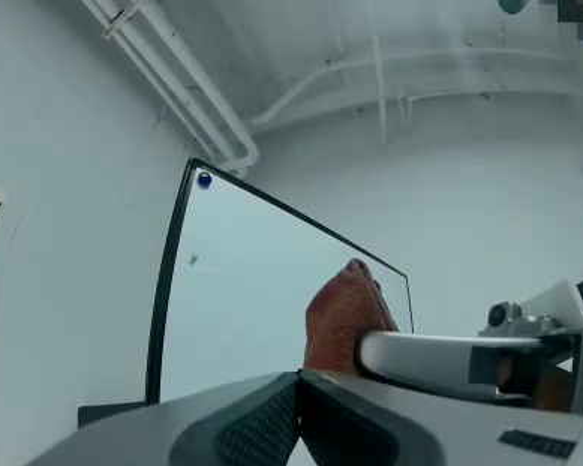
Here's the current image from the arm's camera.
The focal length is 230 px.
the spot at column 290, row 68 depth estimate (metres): 1.9
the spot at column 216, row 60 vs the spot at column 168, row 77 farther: spot at column 216, row 60
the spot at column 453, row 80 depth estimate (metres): 1.5
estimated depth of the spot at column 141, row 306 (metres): 1.1
